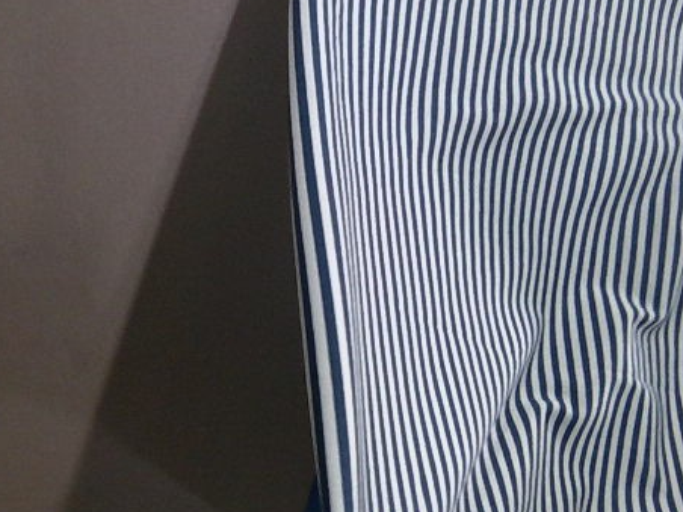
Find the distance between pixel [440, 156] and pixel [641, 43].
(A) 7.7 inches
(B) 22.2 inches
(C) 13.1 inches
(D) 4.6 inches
D
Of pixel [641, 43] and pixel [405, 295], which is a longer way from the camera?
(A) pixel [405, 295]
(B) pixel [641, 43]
B
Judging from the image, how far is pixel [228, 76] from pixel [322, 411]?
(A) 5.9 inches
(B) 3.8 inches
A
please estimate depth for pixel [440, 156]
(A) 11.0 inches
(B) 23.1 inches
A
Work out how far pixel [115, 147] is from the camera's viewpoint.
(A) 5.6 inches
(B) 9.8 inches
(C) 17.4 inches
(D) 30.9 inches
B
